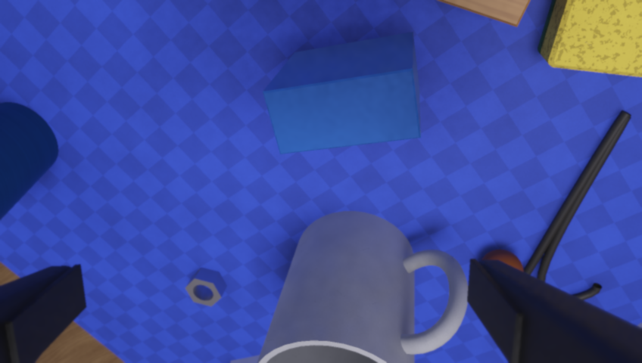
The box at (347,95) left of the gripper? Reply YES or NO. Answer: NO
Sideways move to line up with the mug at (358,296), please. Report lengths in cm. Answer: Right: 3.4 cm
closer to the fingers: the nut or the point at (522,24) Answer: The point at (522,24)
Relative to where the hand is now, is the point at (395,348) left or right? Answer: Right
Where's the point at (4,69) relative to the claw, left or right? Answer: Left
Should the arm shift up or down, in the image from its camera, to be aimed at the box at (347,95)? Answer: Up
